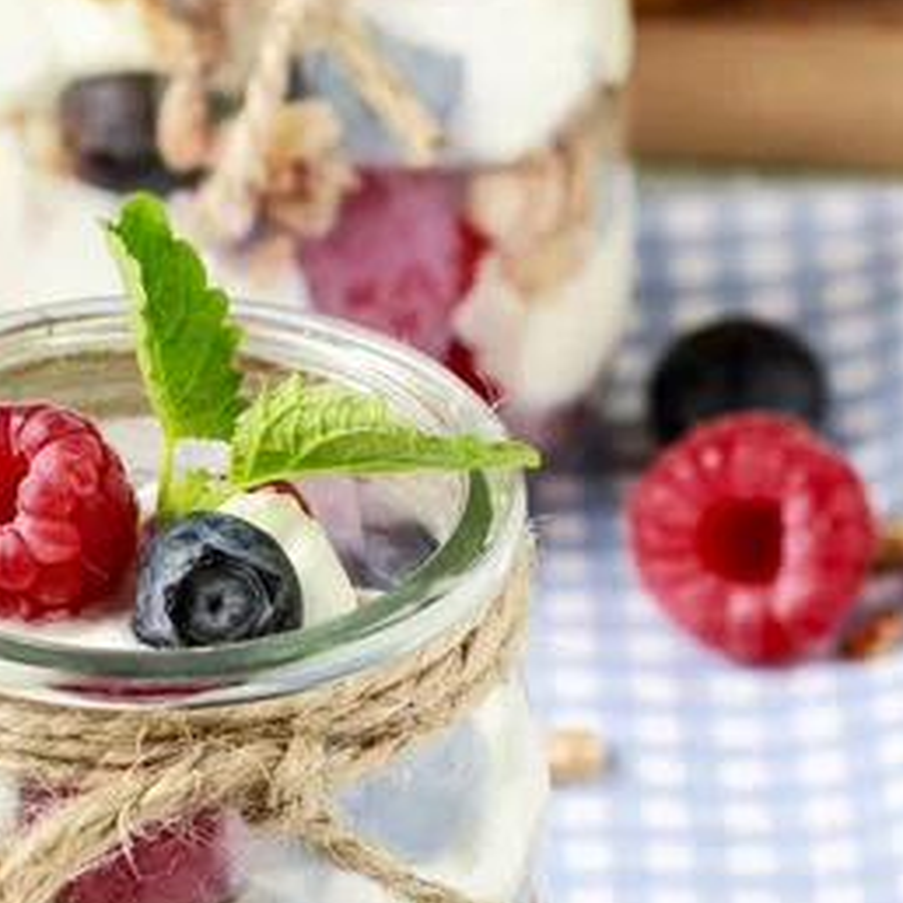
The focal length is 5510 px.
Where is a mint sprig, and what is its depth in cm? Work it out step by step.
Pixel: (274, 411)
Edge pixels: (106, 232), (537, 463)
Size in the image = √((537 - 106)² + (463 - 232)²) = 489 px
True size ≈ 4.2 cm
Depth = focal length × true size / size in the image = 5510 × 4.2 / 489 = 47.3 cm
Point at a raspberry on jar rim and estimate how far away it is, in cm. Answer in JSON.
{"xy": [26, 512], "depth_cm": 46.8}
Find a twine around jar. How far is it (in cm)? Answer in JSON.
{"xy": [190, 761], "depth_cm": 45.0}
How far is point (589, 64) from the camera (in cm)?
59.2
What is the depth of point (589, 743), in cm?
57.2
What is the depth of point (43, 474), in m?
0.47
